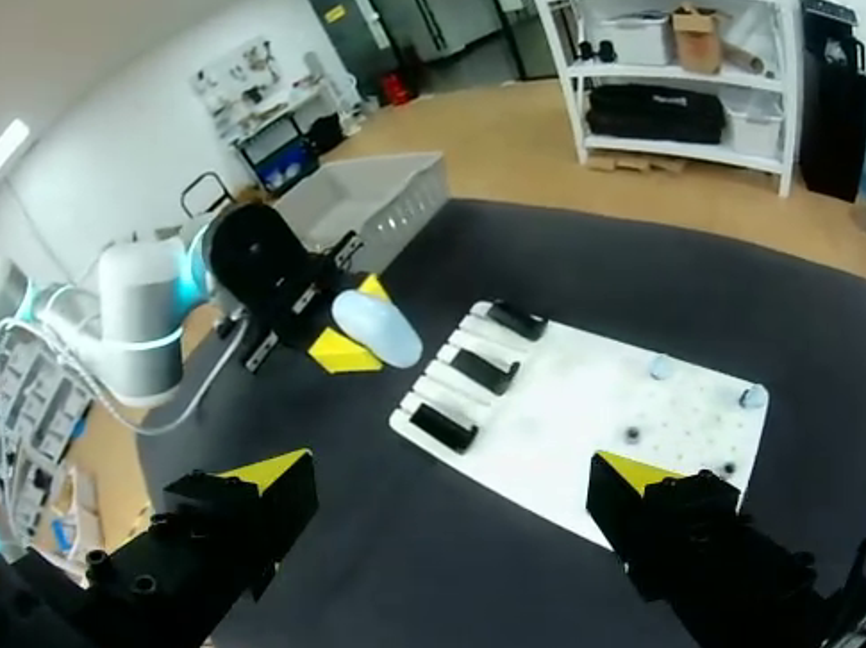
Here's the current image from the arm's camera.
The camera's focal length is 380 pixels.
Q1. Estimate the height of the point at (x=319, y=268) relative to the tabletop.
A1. 151 millimeters

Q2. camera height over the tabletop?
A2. 280 millimeters

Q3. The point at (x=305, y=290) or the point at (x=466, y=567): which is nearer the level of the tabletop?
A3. The point at (x=466, y=567)

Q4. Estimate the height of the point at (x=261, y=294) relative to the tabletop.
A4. 163 millimeters

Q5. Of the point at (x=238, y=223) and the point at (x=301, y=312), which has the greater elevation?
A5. The point at (x=238, y=223)

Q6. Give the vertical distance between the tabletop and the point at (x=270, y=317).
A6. 152 millimeters

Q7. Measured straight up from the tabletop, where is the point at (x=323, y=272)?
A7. 148 millimeters

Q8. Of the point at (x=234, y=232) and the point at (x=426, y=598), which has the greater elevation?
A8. The point at (x=234, y=232)

